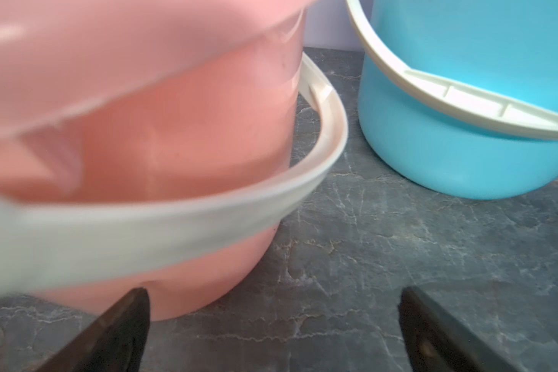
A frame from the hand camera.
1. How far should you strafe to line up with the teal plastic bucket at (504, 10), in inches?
right 4.1
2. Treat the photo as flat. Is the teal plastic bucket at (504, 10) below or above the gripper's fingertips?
above
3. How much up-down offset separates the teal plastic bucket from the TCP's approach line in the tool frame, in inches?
up 3.6
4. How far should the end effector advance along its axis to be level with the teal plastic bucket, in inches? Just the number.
2.6
